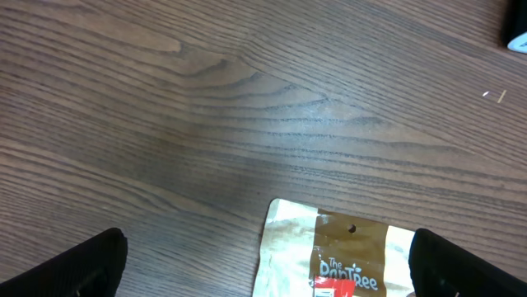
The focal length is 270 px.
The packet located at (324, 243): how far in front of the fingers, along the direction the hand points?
4.4 in more.

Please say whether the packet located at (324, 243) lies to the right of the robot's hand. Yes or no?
yes

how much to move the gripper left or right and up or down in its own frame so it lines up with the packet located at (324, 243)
Go 2.2 in right and 4.5 in down.

